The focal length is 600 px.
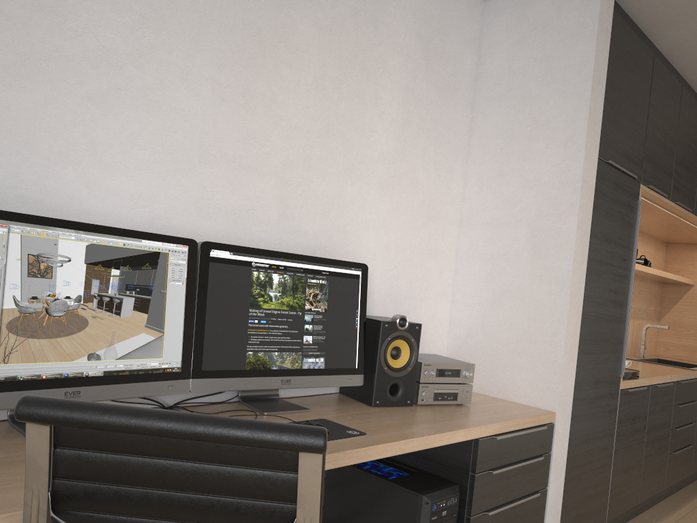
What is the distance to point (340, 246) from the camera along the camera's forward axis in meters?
2.44

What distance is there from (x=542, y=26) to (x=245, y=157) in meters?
1.66

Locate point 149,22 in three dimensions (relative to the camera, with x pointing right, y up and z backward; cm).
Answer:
(-59, 71, -180)

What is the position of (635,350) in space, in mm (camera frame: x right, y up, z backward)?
(2394, -743, -5049)

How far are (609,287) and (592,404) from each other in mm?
574

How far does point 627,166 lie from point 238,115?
203 cm

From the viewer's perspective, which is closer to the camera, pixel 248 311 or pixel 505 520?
pixel 248 311

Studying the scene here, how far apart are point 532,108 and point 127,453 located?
247cm

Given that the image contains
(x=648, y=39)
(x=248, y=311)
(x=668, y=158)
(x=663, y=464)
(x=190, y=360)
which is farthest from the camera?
(x=663, y=464)

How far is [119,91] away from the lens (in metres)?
1.74

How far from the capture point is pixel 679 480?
4.10 m

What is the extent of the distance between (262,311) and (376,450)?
1.91 ft

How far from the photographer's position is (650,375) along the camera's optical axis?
12.1 ft

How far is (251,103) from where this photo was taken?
2079 mm

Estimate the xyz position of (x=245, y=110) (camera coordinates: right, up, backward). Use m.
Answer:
(-0.35, 0.52, -2.06)

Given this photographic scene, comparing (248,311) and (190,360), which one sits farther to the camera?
(248,311)

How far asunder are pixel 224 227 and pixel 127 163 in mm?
388

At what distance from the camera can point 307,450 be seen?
0.89 metres

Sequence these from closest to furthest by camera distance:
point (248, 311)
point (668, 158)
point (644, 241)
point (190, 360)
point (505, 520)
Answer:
point (190, 360), point (248, 311), point (505, 520), point (668, 158), point (644, 241)

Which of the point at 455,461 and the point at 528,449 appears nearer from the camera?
the point at 455,461

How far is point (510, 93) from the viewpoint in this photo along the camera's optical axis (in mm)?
2927

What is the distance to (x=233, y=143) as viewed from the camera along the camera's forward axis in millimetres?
2037

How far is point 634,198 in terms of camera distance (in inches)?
124
